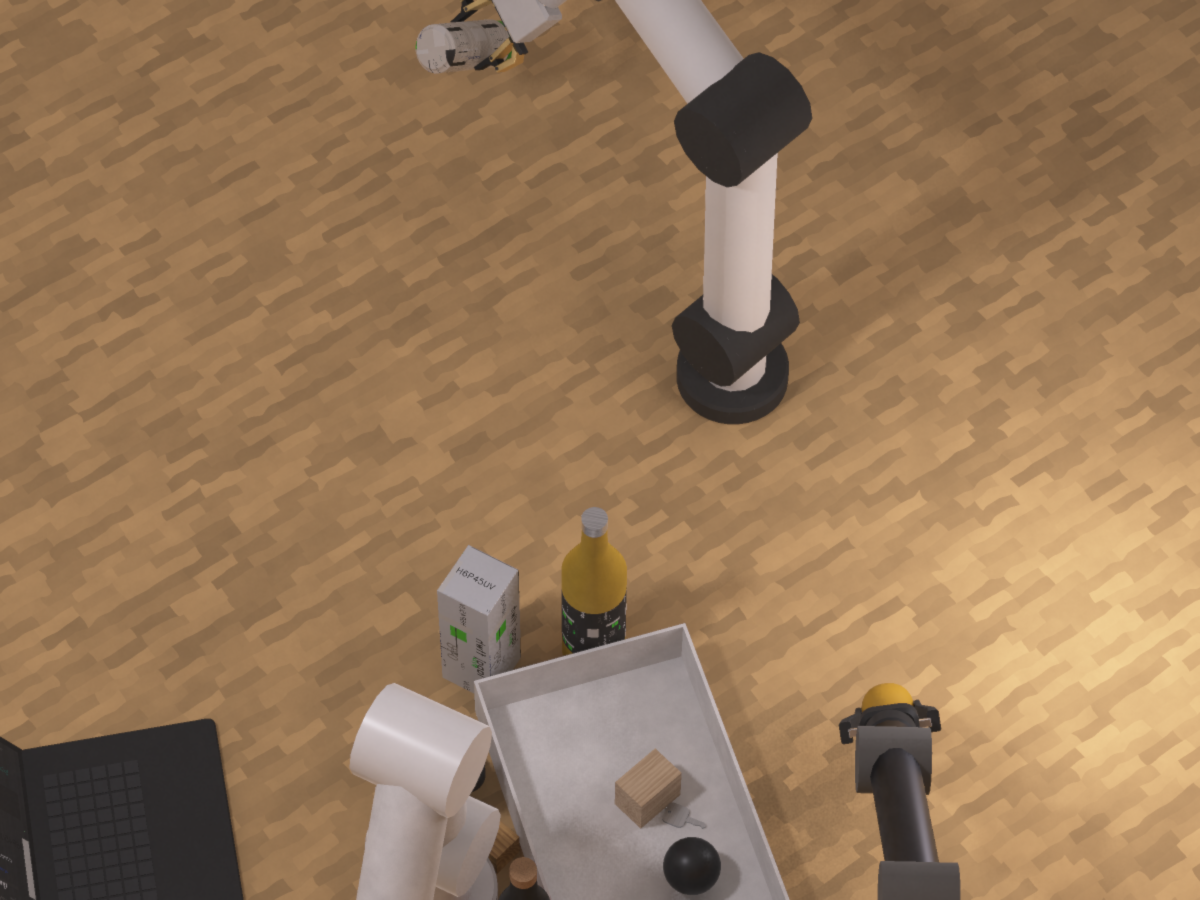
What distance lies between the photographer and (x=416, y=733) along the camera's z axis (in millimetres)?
3869

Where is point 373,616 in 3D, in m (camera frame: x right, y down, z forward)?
(-0.273, 0.200, 4.450)

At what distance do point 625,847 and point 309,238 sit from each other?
37.60 inches

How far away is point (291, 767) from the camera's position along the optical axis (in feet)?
14.24

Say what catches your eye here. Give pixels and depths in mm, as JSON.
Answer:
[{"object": "bottle", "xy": [593, 588], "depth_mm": 4242}, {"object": "key", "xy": [679, 816], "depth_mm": 4302}]

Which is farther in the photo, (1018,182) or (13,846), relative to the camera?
(1018,182)

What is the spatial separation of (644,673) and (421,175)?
79.0 cm

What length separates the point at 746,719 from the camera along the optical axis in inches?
172.36

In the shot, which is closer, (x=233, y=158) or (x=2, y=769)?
(x=2, y=769)

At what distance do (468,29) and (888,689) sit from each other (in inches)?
38.78

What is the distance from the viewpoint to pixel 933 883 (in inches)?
148.41

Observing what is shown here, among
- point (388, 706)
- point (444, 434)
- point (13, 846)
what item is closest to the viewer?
point (388, 706)

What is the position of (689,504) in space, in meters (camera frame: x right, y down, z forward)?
(0.110, 0.067, 4.537)

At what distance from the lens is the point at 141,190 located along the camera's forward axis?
15.702 ft

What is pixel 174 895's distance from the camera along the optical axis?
423.9 cm

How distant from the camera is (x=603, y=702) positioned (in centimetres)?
438.6

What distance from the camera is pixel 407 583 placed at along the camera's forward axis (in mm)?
4475

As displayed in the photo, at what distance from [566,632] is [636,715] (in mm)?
131
